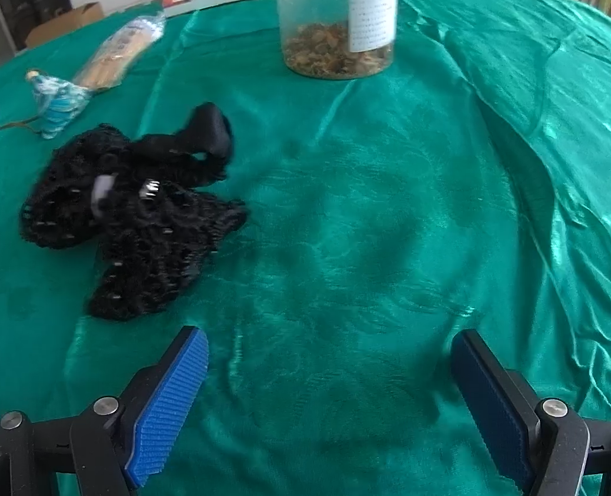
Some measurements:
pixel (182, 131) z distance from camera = 13.3 cm.
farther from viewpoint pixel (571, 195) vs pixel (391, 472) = Pixel (571, 195).
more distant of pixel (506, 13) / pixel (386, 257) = Pixel (506, 13).
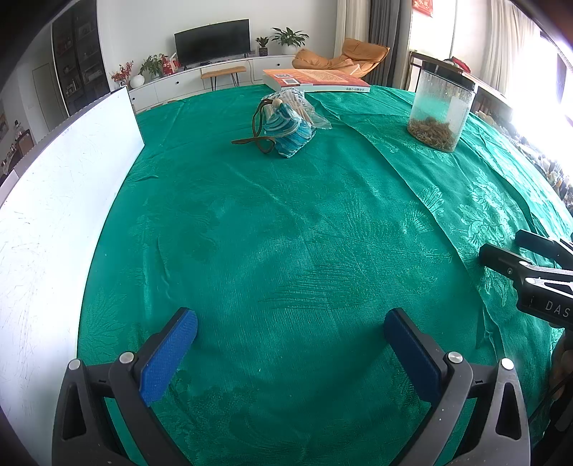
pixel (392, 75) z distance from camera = 171.7 cm.
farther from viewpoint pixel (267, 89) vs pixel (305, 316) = Pixel (267, 89).
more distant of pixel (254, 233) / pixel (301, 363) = Pixel (254, 233).
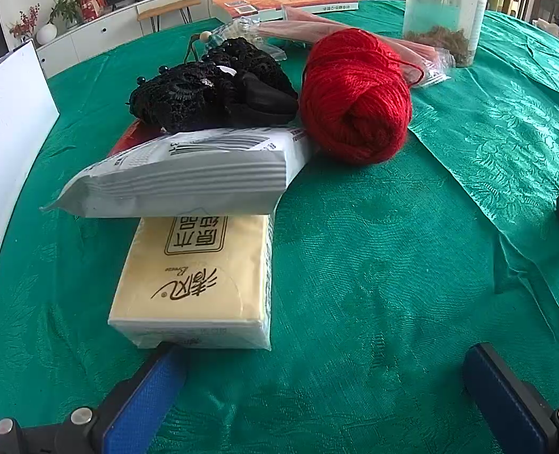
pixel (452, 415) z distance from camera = 8.5 cm.
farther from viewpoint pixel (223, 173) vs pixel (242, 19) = Pixel (242, 19).
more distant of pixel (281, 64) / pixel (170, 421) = Pixel (281, 64).
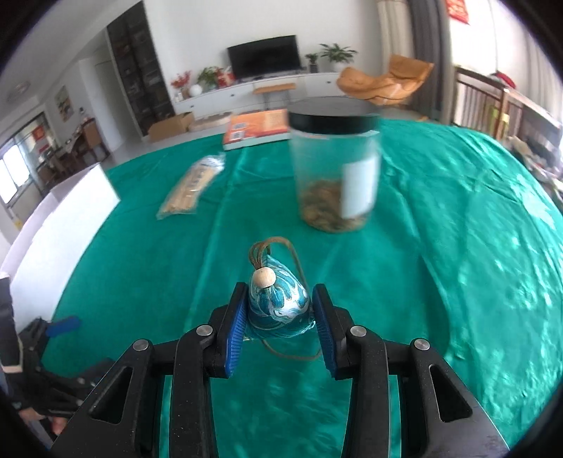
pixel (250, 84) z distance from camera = 216.6 cm.
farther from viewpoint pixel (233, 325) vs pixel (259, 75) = Pixel (259, 75).
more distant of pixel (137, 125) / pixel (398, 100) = Pixel (137, 125).
